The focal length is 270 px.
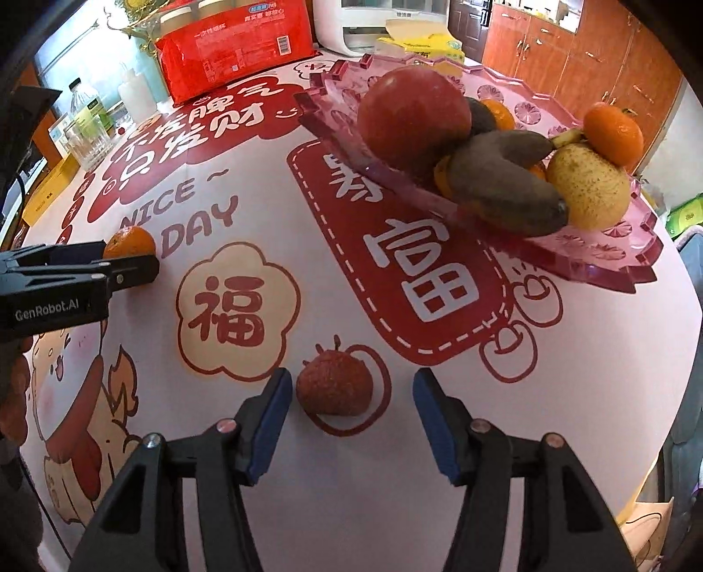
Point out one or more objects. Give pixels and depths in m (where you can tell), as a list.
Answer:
- dark banana [505,188]: 0.071 m
- white appliance [356,24]
- small rough red lychee [335,387]: 0.102 m
- pink plastic fruit tray [606,260]
- red apple [413,117]: 0.104 m
- pear [589,188]

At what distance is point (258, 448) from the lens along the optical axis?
71 millimetres

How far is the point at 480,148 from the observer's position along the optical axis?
9.8 cm

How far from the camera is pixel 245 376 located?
0.414 ft

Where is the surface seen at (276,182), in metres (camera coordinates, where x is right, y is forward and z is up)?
(-0.058, 0.185, 0.092)

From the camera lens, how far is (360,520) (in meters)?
0.096

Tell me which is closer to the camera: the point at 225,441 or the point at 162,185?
the point at 225,441

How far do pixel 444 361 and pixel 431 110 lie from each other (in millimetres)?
126

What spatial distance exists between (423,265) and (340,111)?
11.4 centimetres

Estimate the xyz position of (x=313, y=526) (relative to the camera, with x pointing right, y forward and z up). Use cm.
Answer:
(-1.9, 9.5, -10.6)

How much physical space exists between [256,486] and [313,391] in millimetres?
63

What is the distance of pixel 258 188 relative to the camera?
183mm

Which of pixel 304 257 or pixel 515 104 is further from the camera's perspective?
pixel 515 104

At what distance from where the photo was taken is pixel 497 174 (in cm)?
7.7

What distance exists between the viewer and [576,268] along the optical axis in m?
0.069

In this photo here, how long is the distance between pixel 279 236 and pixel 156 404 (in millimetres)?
130

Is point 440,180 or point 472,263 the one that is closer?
point 440,180

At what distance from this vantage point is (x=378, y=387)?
124 mm
